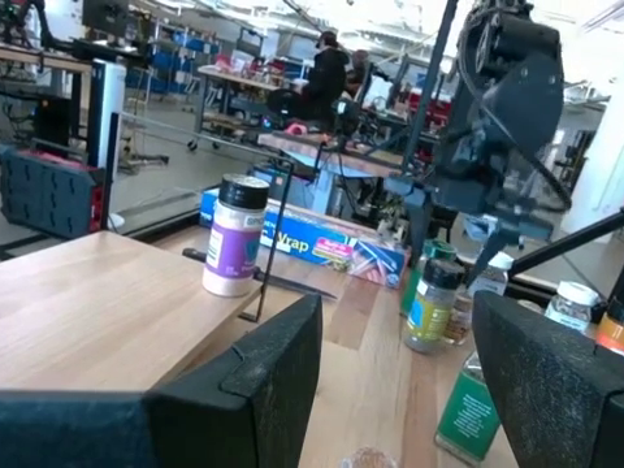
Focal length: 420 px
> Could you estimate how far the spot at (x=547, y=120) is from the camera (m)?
0.33
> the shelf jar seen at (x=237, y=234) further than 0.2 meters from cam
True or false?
true
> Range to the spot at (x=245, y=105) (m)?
4.54
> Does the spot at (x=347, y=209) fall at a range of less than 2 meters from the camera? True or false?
false
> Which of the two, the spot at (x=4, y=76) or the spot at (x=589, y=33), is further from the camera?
spot at (x=589, y=33)
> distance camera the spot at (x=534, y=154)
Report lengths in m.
0.33
